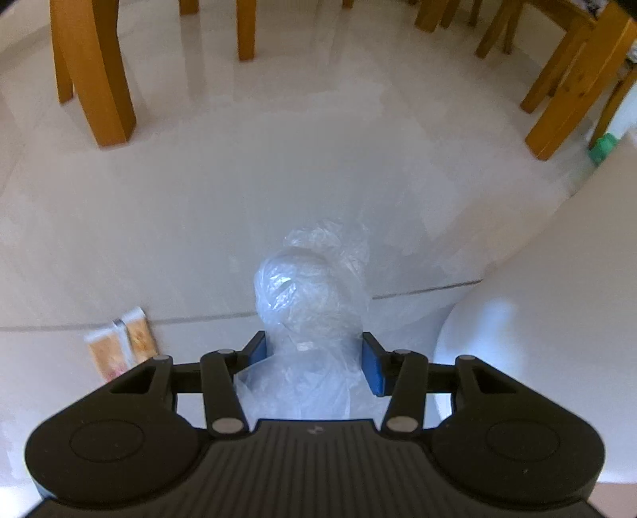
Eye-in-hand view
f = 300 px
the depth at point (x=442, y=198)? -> 43.9 cm
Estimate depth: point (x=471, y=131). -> 54.8 cm
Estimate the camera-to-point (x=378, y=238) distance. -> 38.4 cm
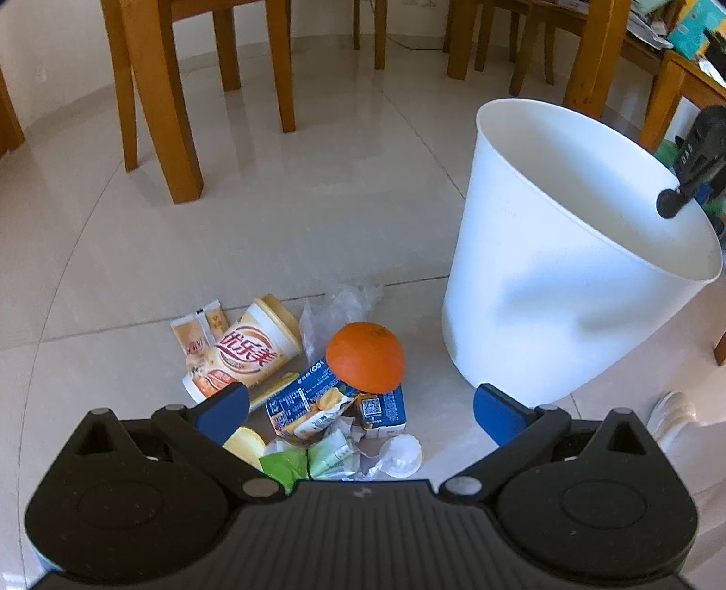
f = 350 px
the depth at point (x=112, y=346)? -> 36.3 cm
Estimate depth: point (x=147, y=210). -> 52.3 cm
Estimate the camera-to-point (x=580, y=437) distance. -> 7.6 cm
